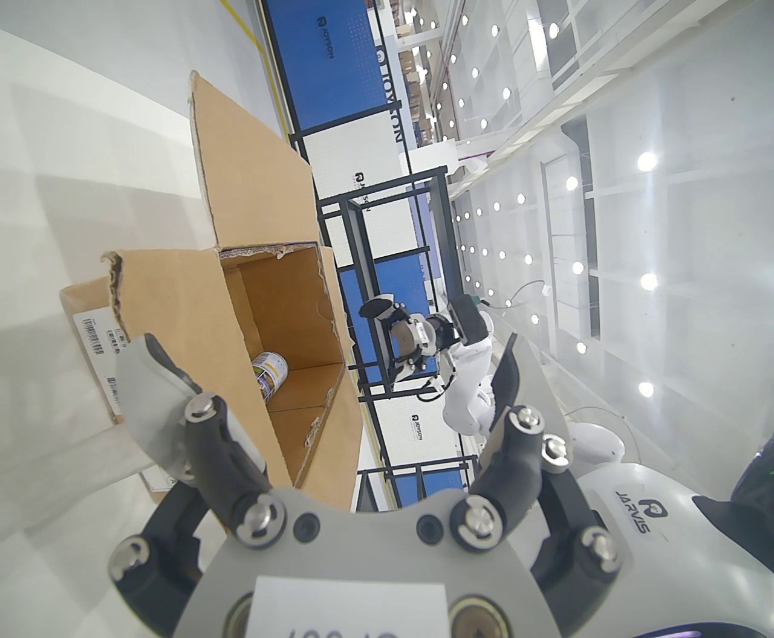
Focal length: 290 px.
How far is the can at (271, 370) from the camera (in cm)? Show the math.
Actual size ≈ 6.6 cm
Edges: (265, 351), (278, 389)
Size in pixels = sqrt((278 - 265)^2 + (389 - 351)^2) = 40 px
Depth = focal length * actual size / size in pixels = 290 * 6.6 / 40 = 47.9 cm
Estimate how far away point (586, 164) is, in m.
4.065
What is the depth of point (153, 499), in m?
0.277
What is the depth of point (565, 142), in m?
4.197
